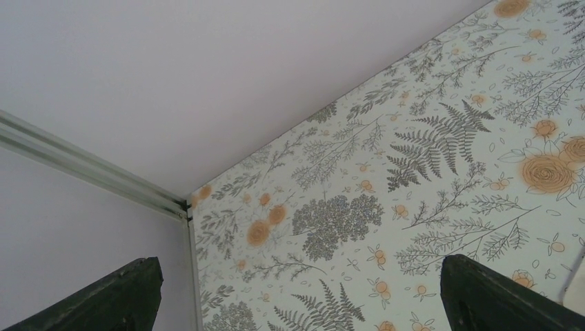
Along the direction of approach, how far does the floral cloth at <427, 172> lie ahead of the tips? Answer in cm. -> 26.4 cm
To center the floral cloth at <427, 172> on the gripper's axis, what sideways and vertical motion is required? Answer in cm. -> right: 16.2 cm / down: 9.4 cm
